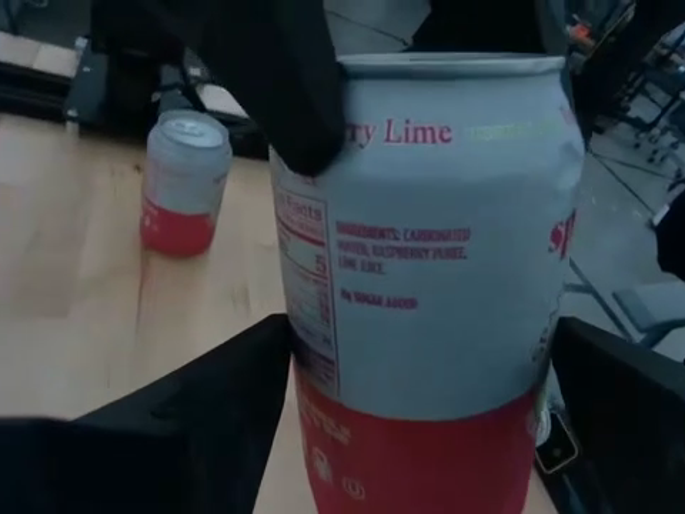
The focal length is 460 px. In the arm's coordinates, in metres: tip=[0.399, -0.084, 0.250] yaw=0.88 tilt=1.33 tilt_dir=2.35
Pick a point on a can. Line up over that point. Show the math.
Can: pixel (189, 149)
Spot straight below the gripper: (432, 341)
Offset right in the picture ≈ -0.138 m
Offset up in the picture ≈ 0.271 m
Picture right, in the arm's axes = (cos(yaw), sin(yaw)) = (cos(0.88), sin(0.88)) = (0.637, 0.771)
Picture up, in the arm's axes = (-sin(yaw), cos(yaw)) = (-0.771, 0.637)
Move = offset right × picture right + offset up × picture up = -0.138 × (0.637, 0.771) + 0.271 × (-0.771, 0.637) = (-0.297, 0.066) m
Target = tip + move = (0.399, -0.084) + (-0.297, 0.066) = (0.102, -0.018) m
Length of the move = √((-0.297)² + 0.066²) = 0.304 m
Already lined up (within 0.02 m)? 0.304 ≥ 0.02, so no
